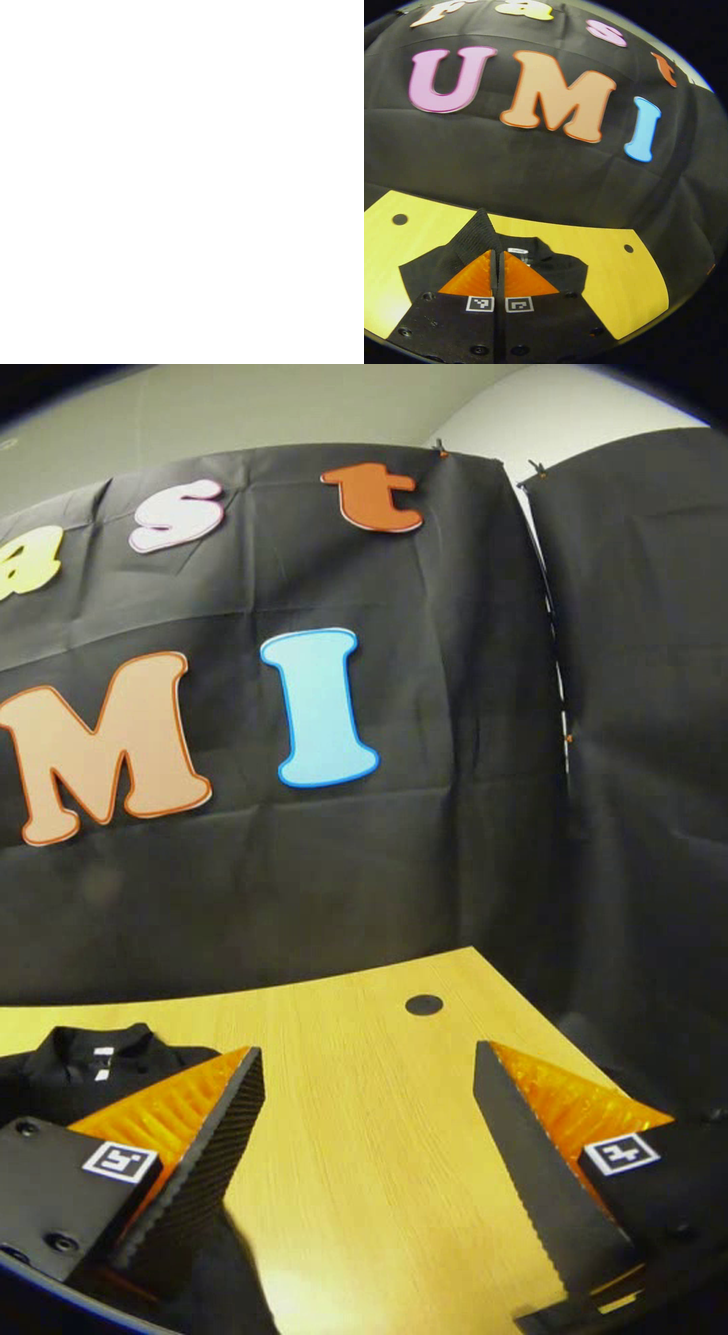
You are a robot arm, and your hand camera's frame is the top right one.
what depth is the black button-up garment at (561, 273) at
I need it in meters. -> approximately 0.338 metres
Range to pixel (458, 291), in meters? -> approximately 0.061 metres
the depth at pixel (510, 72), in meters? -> approximately 0.370 metres
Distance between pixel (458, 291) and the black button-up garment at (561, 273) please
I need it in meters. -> approximately 0.345 metres
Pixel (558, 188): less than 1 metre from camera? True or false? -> true
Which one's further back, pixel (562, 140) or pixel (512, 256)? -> pixel (562, 140)
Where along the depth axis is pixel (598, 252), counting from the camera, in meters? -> approximately 0.490 metres
